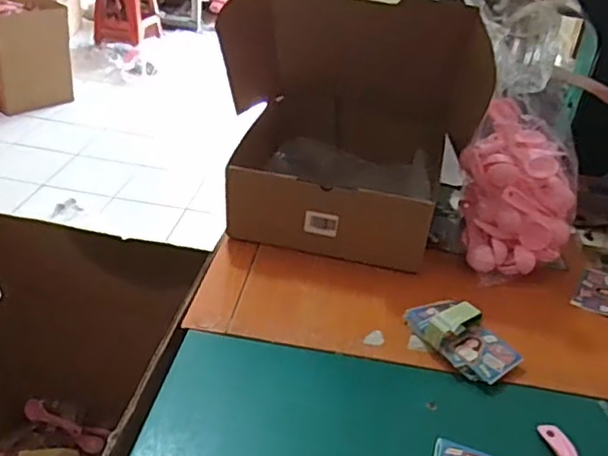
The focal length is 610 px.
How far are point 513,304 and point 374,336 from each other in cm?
20.2

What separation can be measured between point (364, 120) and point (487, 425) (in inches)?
20.75

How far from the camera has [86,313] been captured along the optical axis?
1.125m

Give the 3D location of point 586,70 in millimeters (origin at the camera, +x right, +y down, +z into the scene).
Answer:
(481, -269, 1053)

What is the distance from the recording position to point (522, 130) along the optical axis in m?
0.797

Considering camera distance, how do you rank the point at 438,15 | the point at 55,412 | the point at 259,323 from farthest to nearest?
1. the point at 55,412
2. the point at 438,15
3. the point at 259,323

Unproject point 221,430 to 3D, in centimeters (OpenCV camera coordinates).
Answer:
(-7.2, 17.7, 53.8)

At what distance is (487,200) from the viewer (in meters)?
0.788

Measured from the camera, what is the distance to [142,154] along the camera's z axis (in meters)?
2.675

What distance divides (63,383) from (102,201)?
54.24 inches

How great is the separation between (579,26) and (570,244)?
435 mm

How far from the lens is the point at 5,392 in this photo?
1.053 m

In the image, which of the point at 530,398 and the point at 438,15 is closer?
the point at 530,398

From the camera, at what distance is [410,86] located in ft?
3.052

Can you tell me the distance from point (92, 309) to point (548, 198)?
80.7cm

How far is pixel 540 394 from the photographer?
0.606 m

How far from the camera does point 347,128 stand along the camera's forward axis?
0.971 m

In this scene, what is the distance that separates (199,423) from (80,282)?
658 millimetres

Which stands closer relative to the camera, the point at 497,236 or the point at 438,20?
the point at 497,236

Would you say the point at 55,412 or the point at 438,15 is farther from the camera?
the point at 55,412

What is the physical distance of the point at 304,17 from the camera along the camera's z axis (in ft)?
2.802

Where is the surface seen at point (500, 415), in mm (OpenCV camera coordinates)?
(186, 178, 589)

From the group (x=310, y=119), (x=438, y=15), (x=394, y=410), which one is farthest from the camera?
(x=310, y=119)
